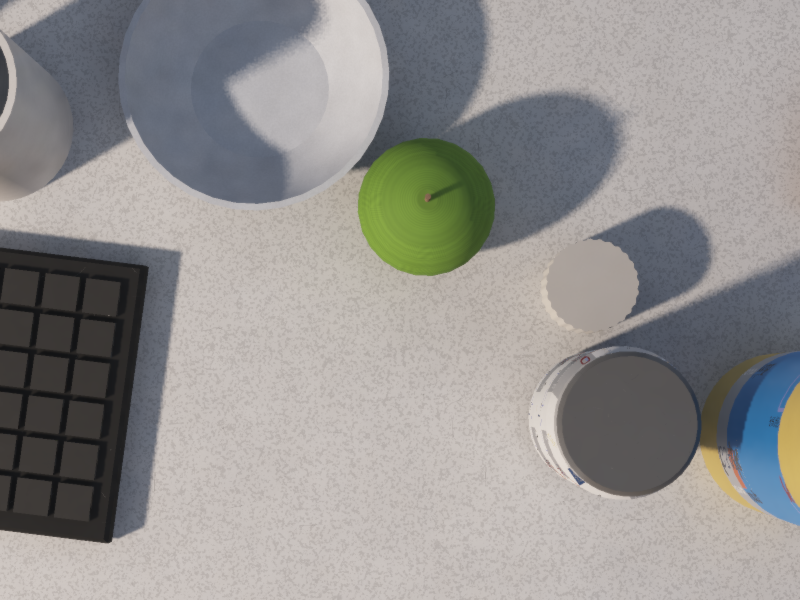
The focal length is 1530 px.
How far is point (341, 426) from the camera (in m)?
0.72
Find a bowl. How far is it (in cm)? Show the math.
Location: (253, 95)
Edges: (121, 105), (385, 105)
Size in pixels = 385 − 121 = 264 px
Real size ≈ 12.0 cm
Depth = focal length × real size ÷ size in pixels = 1530 × 12.0 ÷ 264 = 69.5 cm
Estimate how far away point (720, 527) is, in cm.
72.2
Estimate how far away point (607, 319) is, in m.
0.70
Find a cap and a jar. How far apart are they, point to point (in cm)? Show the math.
Cap: at (589, 286), depth ≈ 70.1 cm
Jar: at (616, 421), depth ≈ 61.5 cm
Gap across the image ≈ 5.5 cm
Depth gap = 70.1 − 61.5 = 8.6 cm
Distance = √(gap across the image² + depth gap²) = √(5.5² + 8.6²) = 10.2 cm
